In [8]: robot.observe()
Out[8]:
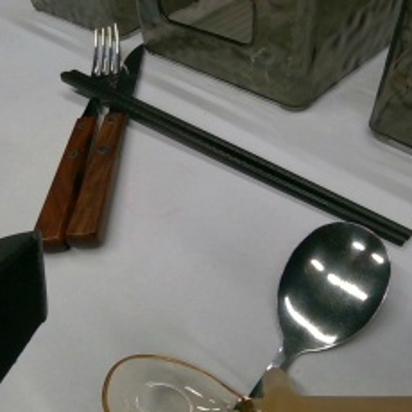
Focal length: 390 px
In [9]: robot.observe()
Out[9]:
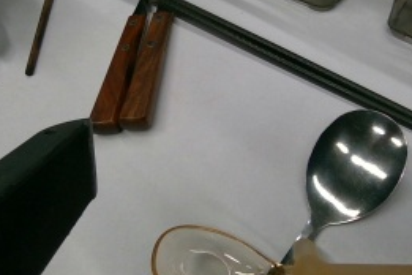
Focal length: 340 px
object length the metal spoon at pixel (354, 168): 0.054 meters
